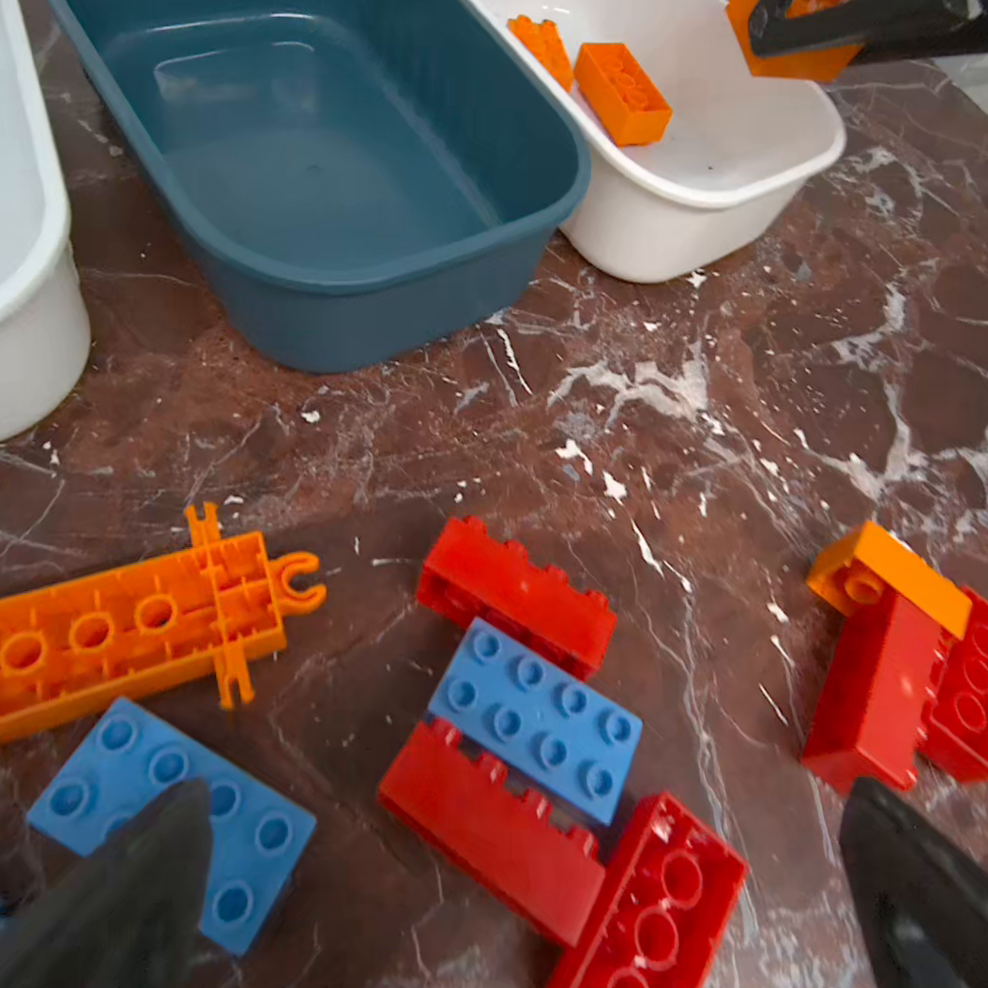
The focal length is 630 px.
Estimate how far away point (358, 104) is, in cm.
33.9
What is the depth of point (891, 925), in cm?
8.2
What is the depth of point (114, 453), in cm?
22.4
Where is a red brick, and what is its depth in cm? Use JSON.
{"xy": [646, 913], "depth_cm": 17.7}
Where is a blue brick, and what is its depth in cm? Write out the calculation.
Pixel: (538, 722)
Edge pixels: (449, 666), (626, 777)
Span in pixels = sqrt((626 - 449)^2 + (777 - 666)^2) = 209 px
Physical span ≈ 6.4 cm
Depth = focal length * physical span / span in pixels = 630 * 6.4 / 209 = 19.3 cm
